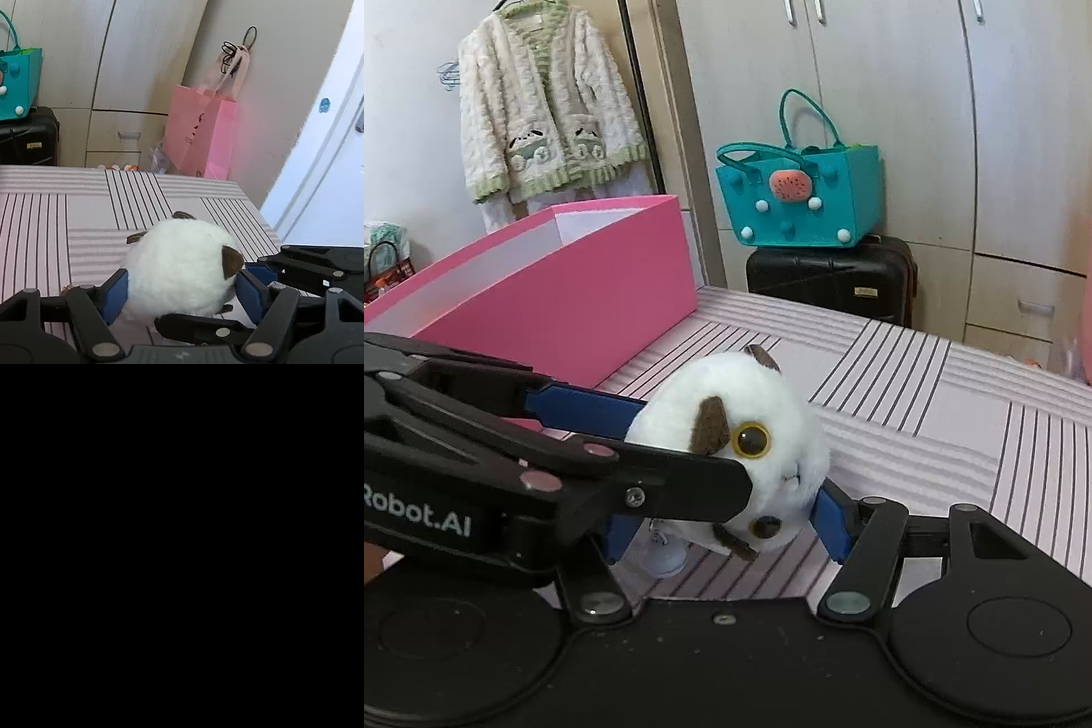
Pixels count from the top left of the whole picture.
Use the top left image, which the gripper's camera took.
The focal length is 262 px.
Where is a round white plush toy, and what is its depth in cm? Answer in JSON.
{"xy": [181, 270], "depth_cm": 14.2}
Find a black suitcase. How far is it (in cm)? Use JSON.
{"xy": [23, 141], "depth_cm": 66.4}
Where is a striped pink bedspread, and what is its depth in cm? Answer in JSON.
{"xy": [44, 221], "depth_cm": 24.4}
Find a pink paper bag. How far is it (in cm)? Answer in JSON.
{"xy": [198, 134], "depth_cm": 74.0}
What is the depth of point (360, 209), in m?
0.765
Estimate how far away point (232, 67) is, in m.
0.649
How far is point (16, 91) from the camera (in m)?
0.583
